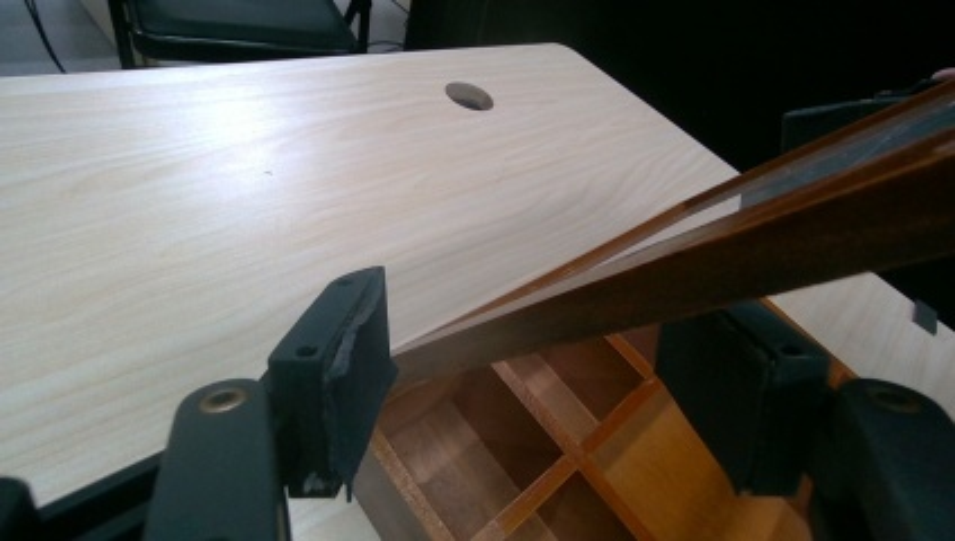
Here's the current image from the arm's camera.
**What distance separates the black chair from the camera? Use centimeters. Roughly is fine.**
Approximately 81 centimetres.

